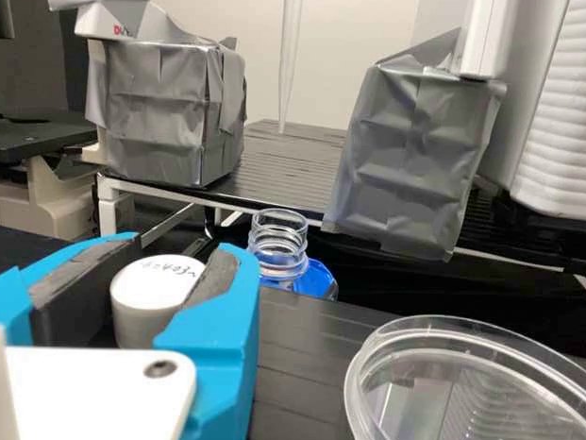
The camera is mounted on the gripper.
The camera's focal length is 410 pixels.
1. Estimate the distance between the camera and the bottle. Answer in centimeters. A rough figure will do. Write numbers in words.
twenty-five centimetres
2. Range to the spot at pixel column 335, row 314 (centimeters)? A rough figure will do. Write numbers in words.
twenty centimetres
